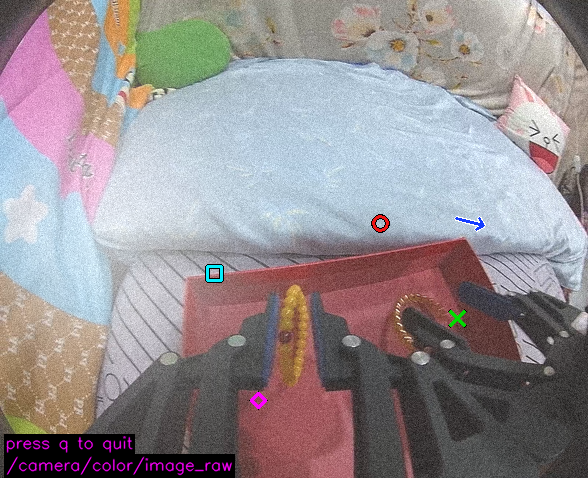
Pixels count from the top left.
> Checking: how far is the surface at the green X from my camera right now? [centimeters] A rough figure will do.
17 centimeters.
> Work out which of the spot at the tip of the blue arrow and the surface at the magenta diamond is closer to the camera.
The surface at the magenta diamond.
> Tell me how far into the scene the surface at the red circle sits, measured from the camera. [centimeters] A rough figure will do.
19 centimeters.
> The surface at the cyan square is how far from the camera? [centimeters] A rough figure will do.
19 centimeters.
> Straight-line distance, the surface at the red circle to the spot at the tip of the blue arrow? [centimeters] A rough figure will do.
15 centimeters.
